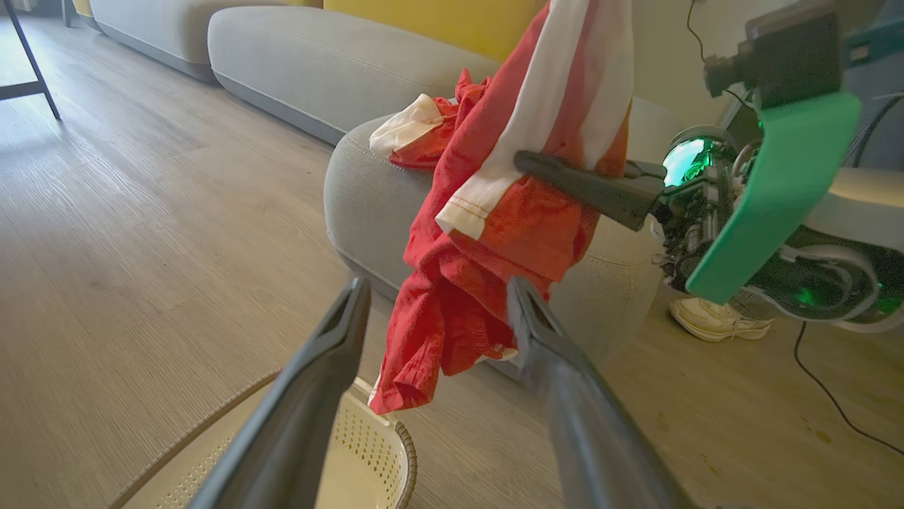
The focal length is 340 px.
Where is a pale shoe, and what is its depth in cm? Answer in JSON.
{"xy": [714, 319], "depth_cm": 77.9}
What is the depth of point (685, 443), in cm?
59.9
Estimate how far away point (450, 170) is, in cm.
22.4
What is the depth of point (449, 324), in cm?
25.6
